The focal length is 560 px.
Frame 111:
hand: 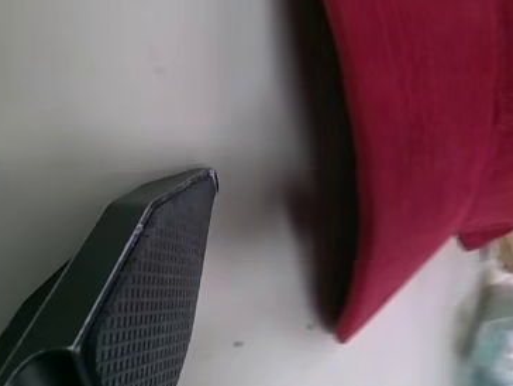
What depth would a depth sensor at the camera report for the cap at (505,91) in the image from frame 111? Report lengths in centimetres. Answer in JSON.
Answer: {"result_cm": 14.5}
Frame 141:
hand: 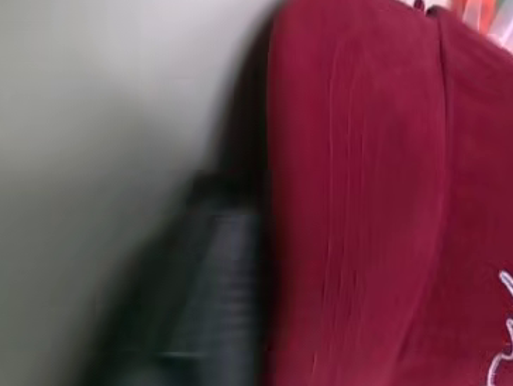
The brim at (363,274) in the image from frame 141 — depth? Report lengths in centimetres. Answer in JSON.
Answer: {"result_cm": 9.2}
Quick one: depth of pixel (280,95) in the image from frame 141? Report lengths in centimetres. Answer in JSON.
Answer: {"result_cm": 8.8}
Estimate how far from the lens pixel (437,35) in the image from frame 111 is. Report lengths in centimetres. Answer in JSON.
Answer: {"result_cm": 12.3}
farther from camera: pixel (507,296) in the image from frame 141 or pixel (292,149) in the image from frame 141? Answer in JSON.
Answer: {"result": "pixel (507,296) in the image from frame 141"}
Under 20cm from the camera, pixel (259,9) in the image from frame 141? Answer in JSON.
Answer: {"result": true}
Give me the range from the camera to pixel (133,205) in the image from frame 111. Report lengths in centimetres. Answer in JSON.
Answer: {"result_cm": 7.5}
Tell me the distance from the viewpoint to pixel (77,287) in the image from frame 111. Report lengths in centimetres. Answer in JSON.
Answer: {"result_cm": 6.4}
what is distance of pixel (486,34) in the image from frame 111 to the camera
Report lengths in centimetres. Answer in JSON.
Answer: {"result_cm": 13.9}
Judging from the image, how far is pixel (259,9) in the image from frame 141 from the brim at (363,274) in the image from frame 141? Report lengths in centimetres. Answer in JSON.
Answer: {"result_cm": 4.9}
